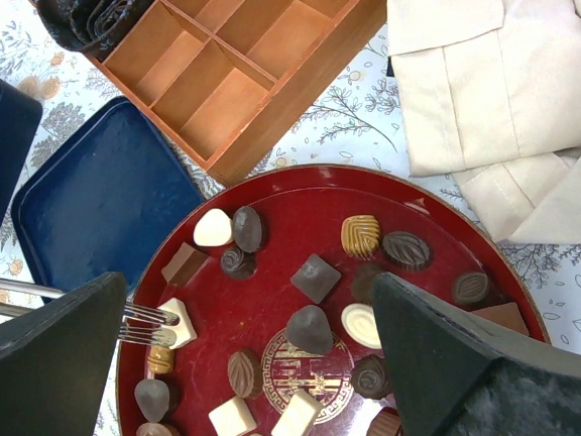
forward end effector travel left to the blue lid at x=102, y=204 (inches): 8.4
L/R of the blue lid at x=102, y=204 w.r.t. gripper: left
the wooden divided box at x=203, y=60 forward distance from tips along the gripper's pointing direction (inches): 10.8
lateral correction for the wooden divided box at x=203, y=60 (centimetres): left 4.1
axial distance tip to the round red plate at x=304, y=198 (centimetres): 15.8
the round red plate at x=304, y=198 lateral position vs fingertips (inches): right 1.7
